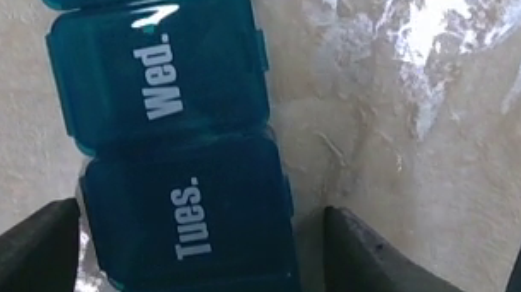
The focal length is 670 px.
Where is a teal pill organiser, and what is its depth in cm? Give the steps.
Location: (181, 216)
Edge pixels: (91, 232), (288, 199)
Size in the image = √((288 − 91)² + (232 − 199)²) = 200 px
Real size ≈ 4.0 cm
Depth = focal length × real size ÷ size in the image = 670 × 4.0 ÷ 200 = 13.4 cm
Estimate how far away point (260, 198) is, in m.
0.128
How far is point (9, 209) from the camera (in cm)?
15.8
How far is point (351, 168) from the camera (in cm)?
15.0
